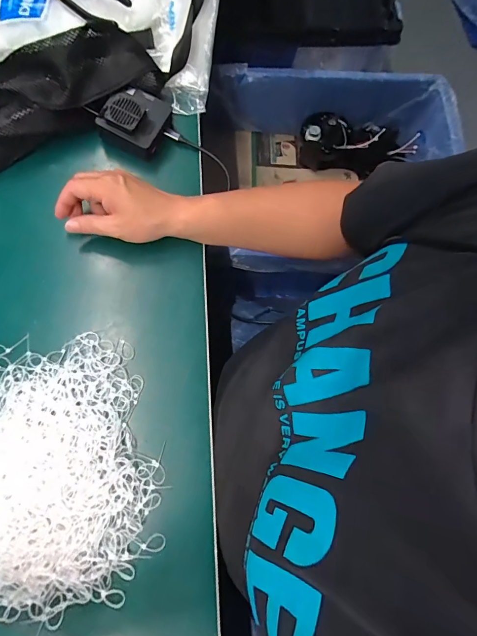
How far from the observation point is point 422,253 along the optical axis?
255 millimetres

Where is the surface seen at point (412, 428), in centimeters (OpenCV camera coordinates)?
(8.3, 5.1, 20.2)

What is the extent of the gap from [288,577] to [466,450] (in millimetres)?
124

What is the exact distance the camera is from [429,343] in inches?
8.54

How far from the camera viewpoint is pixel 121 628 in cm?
36.5

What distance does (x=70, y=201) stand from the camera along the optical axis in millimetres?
383

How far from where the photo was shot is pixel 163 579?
37.8 cm

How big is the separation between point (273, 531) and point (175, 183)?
16.86 inches

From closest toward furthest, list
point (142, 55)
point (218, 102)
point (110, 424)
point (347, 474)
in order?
point (347, 474), point (110, 424), point (142, 55), point (218, 102)

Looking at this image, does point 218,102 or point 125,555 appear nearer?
point 125,555

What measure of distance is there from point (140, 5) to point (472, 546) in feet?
2.026

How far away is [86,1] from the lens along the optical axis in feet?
1.437

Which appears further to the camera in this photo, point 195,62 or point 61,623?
point 195,62

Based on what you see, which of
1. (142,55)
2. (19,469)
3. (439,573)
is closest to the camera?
(439,573)

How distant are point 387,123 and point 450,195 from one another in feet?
2.274

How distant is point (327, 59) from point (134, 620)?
1.012m

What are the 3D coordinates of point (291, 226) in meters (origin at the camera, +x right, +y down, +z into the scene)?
(0.057, -0.106, 0.414)

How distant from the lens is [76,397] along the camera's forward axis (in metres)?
0.384

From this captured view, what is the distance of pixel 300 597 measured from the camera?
22.1 centimetres

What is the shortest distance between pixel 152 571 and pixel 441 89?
92.4 centimetres

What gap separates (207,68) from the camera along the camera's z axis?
18.74 inches

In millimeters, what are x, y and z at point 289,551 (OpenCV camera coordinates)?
(27, 130, 237)

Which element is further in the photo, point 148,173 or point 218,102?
point 218,102
